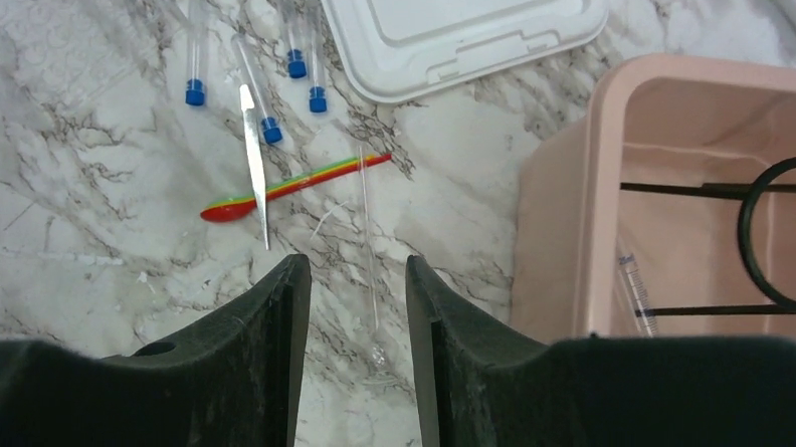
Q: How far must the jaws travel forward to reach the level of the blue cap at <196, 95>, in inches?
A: 7.2 inches or so.
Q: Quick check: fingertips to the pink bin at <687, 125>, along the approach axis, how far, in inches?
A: Roughly 4.9 inches ahead of the tips.
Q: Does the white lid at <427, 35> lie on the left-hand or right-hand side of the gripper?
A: Right, no doubt.
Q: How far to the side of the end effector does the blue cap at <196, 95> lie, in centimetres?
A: Approximately 12.2 centimetres to the left.
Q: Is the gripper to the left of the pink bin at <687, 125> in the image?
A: yes
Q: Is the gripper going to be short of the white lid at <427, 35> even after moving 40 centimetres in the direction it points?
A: no
